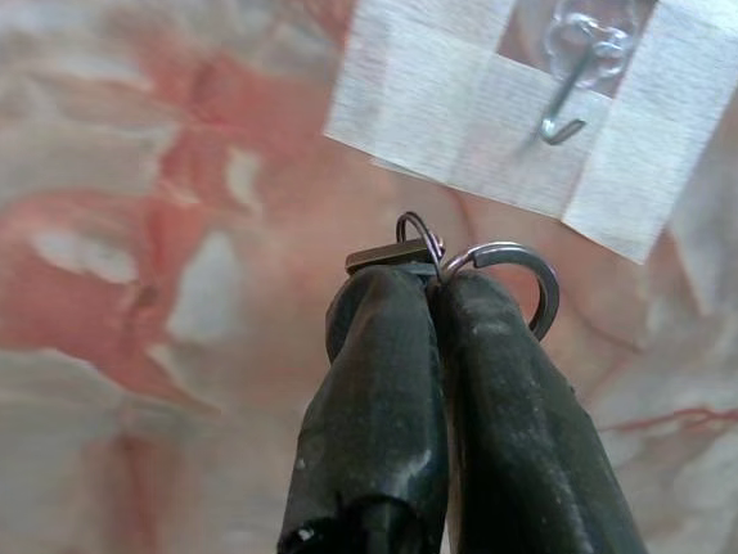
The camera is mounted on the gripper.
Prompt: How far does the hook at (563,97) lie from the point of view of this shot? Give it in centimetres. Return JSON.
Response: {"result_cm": 13.2}

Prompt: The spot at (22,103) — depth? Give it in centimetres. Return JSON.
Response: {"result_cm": 12.2}

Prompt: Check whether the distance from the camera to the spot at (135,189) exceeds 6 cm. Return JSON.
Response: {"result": true}

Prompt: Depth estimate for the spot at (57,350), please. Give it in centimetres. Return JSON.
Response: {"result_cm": 15.4}

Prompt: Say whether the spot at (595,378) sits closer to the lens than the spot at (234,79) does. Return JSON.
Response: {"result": false}

